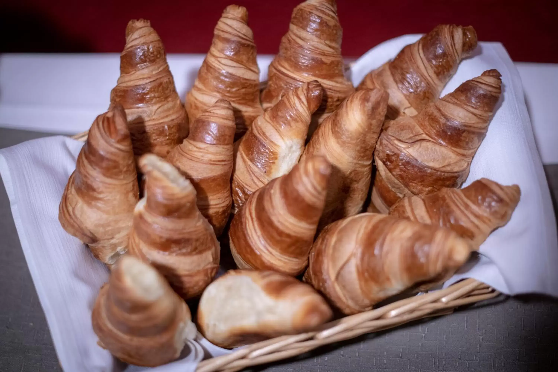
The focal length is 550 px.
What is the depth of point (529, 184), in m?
0.432
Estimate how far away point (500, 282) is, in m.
0.406
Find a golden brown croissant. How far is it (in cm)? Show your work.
Position in the image: (380, 258)
Edge pixels: (306, 271), (468, 243)
Span in the image = sqrt((468 - 306)^2 + (271 - 243)^2) = 164 px
Real span: about 11.5 cm
Distance from the camera = focal length * real span / span in the image = 550 * 11.5 / 164 = 38.6 cm
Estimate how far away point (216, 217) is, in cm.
45.6
